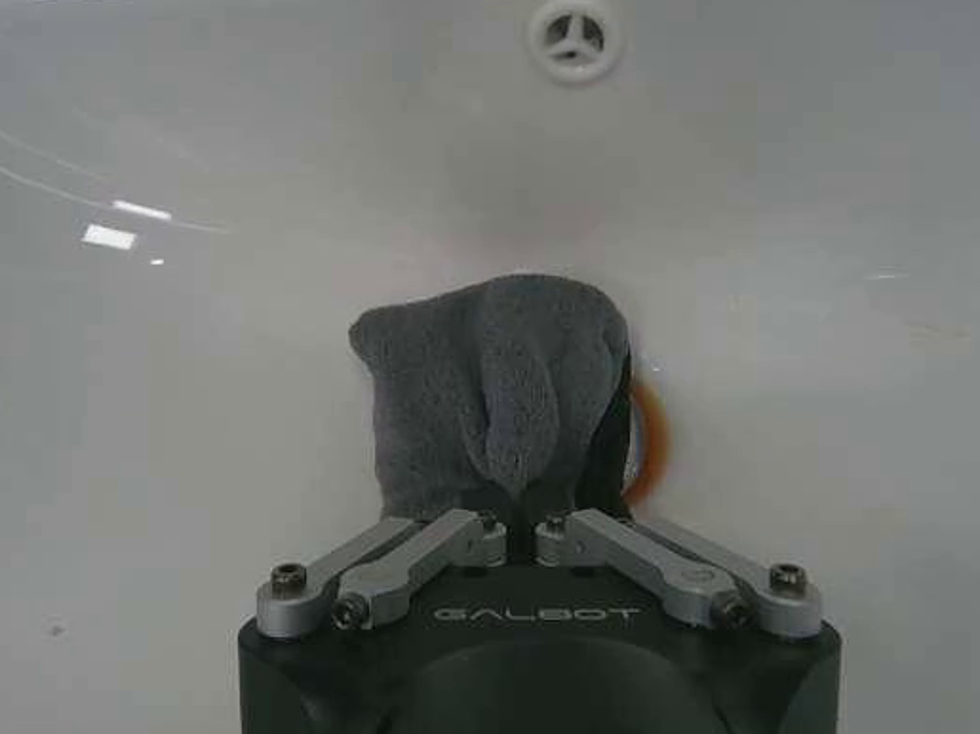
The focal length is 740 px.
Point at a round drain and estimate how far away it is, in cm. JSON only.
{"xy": [573, 40], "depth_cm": 22.7}
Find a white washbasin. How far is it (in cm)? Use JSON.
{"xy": [823, 181], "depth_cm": 24.3}
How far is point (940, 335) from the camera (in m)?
0.24
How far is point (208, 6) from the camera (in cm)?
24.2
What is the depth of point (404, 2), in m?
0.23
